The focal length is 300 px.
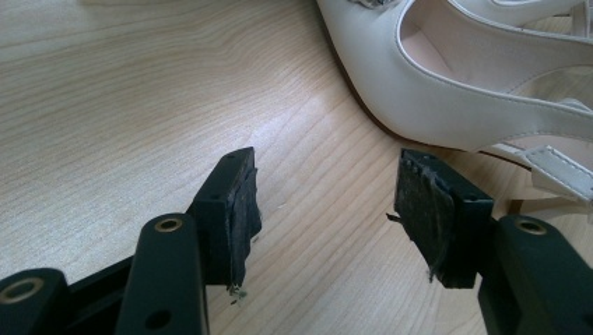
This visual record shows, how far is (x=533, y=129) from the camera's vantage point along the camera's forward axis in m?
0.124

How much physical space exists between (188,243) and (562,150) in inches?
6.16

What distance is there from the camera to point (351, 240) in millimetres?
144

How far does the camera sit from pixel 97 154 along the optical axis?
0.118 metres

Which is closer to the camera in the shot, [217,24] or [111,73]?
[111,73]

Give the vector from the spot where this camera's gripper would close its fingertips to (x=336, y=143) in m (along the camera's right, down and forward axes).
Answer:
(0.011, -0.015, 0.049)

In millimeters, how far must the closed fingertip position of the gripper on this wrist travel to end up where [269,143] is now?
44

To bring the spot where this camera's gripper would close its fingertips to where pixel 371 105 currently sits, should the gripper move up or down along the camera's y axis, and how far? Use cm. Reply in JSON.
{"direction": "up", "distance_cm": 3.6}

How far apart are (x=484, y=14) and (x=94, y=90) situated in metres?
0.213

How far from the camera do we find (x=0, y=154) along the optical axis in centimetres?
10.8

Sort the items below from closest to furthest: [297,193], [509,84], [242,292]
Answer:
[242,292] → [297,193] → [509,84]

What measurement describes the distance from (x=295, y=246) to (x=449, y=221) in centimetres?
7.5

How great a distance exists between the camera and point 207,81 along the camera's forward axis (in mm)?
146

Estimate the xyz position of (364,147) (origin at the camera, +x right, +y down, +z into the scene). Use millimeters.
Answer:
(37, -11, 166)

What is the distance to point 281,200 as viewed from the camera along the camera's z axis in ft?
0.456

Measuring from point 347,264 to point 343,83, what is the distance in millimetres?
101

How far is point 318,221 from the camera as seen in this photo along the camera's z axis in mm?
142

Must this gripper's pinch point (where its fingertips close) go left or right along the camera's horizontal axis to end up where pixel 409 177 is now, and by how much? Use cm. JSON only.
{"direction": "right", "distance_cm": 2.5}

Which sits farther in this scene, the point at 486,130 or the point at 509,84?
the point at 509,84

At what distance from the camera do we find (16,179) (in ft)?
0.350

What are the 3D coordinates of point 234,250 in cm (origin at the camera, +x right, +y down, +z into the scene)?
(-1.6, 2.1, 7.7)

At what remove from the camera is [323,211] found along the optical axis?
0.473ft

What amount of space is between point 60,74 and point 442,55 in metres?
0.204

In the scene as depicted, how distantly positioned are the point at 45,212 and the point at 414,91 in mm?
160

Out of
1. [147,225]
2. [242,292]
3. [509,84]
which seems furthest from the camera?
[509,84]

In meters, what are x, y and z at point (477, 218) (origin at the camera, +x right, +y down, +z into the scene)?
(0.042, 0.012, 0.070)
